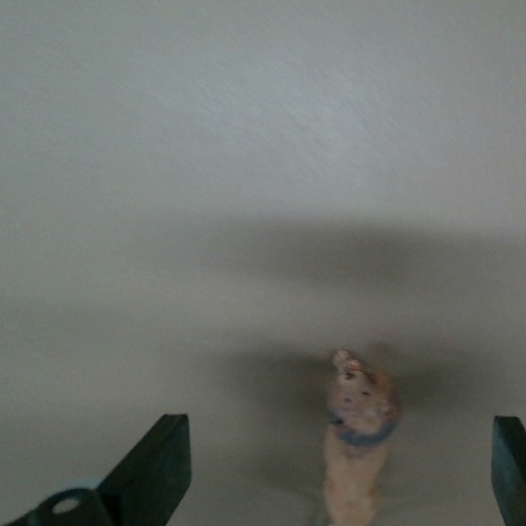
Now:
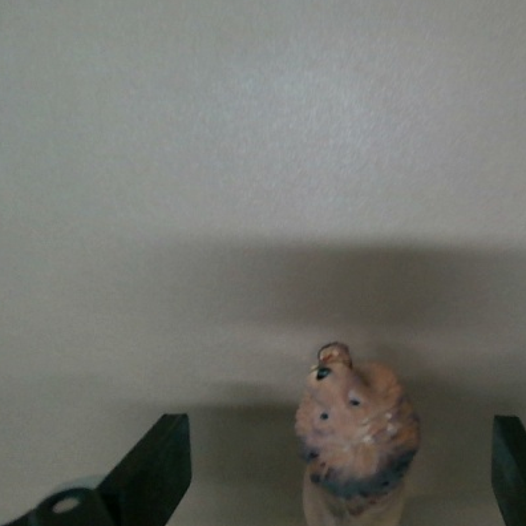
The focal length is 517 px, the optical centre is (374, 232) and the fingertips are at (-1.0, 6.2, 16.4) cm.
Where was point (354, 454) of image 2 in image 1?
[364, 422]
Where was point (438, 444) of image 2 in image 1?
[411, 421]
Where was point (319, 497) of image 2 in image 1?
[339, 447]
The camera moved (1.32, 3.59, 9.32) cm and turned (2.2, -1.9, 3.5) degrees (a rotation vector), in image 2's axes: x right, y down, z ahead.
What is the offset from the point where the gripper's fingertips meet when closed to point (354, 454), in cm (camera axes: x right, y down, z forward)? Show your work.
Match in image 1: (364, 422)
Lens distortion: small
Without the rotation = (364, 422) rotated by (-2.2, 1.9, -3.5) degrees = (394, 445)
Shift in x = 394 - 354 = 40 px
Pixels from centre = 394 - 374 = 20 px
Depth = (focal length * move right - pixels from centre * move ahead) / shift = (517 * 1.32 - 20 * 9.32) / 40 = (682.44 - 186.4) / 40 = 496.04 / 40 = 12.4 cm
Right of the camera = (x - centre x) * depth / focal length = (354 - 374) * 12.4 / 517 = -0.5 cm
Down from the camera = (y - centre y) * depth / focal length = (454 - 232) * 12.4 / 517 = 5.3 cm
Offset = (right, down, depth) - fingertips = (-0.5, 5.3, 12.4) - (-1.0, 6.2, 16.4) = (0.5, -0.9, -4.0) cm
Between the fingers? maybe
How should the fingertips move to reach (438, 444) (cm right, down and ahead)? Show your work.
Match in image 1: (411, 421)
Lens distortion: small
Without the rotation = (411, 421) rotated by (-2.2, 1.9, -3.5) degrees = (441, 441)
Shift in x = 441 - 438 = 3 px, too small to triangulate
Estimated depth: about 20.0 cm
Right of the camera = (x - centre x) * depth / focal length = (438 - 374) * 20.0 / 517 = 2.5 cm
Down from the camera = (y - centre y) * depth / focal length = (444 - 232) * 20.0 / 517 = 8.2 cm
Offset = (right, down, depth) - fingertips = (2.5, 8.2, 20.0) - (-1.0, 6.2, 16.4) = (3.5, 2.0, 3.6) cm
Between the fingers? no
